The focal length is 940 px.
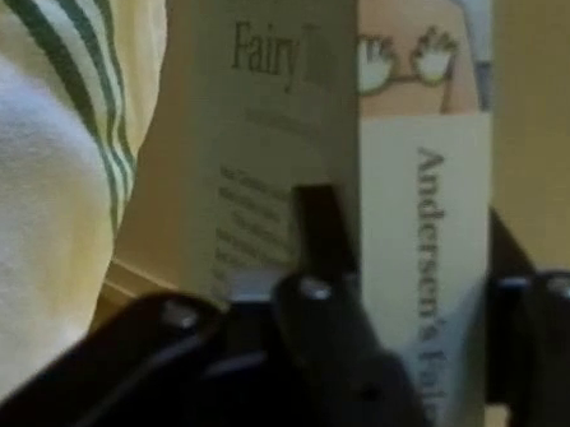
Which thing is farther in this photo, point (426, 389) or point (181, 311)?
point (426, 389)

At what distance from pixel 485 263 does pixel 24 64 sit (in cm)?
15.6

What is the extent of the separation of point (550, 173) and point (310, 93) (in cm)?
119.6

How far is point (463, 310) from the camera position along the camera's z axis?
144 mm

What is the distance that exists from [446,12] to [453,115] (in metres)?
0.015

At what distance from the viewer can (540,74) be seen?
1271 mm

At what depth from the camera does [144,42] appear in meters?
0.311

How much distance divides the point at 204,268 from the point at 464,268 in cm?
8.7

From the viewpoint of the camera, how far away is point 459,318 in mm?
144

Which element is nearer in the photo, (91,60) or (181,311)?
(181,311)

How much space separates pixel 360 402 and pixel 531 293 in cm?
4.2

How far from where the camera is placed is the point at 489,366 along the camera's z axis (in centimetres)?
14.6

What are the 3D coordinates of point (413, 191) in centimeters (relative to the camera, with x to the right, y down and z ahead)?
(1.9, -0.3, 13.8)

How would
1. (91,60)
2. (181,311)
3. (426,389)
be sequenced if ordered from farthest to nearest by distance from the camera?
(91,60)
(426,389)
(181,311)

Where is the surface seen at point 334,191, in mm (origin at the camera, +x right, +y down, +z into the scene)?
(8, -4, 156)

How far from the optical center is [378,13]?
0.131m

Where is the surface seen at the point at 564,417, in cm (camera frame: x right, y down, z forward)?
(3.2, 2.3, 11.2)

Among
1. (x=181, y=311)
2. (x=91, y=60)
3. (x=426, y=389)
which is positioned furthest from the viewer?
(x=91, y=60)

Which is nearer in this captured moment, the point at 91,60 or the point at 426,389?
the point at 426,389

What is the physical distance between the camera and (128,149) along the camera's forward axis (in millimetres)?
343

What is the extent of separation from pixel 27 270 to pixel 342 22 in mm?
176

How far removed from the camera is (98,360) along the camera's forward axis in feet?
0.364

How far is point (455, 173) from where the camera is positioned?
0.458ft
